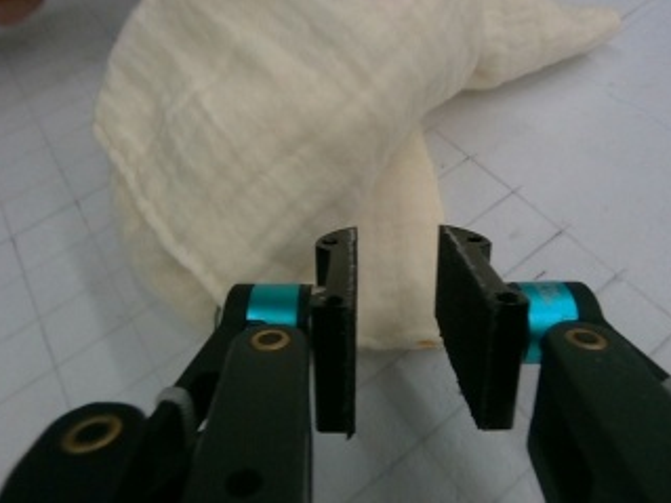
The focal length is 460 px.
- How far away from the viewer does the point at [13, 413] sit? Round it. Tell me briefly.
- Somewhere near 0.13 meters.
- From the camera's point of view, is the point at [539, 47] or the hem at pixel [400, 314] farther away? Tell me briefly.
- The point at [539, 47].
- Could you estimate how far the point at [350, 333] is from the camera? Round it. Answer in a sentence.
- The camera is 0.07 meters from the point at [350, 333].
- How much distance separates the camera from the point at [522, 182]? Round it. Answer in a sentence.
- It's about 0.15 meters away.
